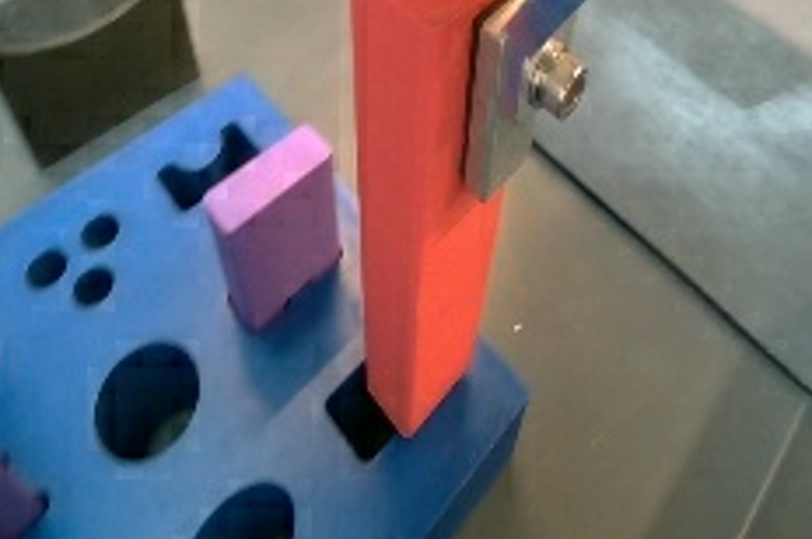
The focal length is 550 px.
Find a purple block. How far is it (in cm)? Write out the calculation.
Position in the image: (271, 218)
Edges: (240, 168), (314, 274)
Span in the image = √((314 - 240)² + (274 - 168)²) = 129 px
Actual span ≈ 5.4 cm
Distance = focal length · actual span / span in the image = 550 · 5.4 / 129 = 23.0 cm
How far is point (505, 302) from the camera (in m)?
0.321
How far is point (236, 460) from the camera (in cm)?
21.9
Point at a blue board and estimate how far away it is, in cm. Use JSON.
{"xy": [103, 323], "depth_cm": 24.8}
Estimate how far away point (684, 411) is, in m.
0.289
